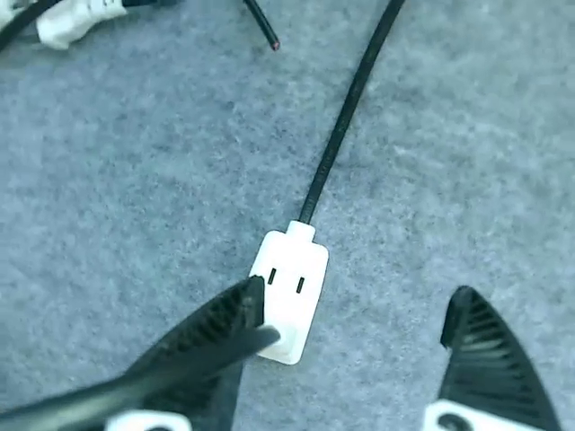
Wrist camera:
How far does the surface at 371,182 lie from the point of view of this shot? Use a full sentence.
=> The surface at 371,182 sits 175 mm from the camera.
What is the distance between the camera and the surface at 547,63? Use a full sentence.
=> The surface at 547,63 is at a depth of 164 mm.
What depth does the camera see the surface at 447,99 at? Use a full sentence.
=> From where the picture was taken, the surface at 447,99 is about 169 mm away.
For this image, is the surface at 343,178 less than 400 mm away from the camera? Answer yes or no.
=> Yes.
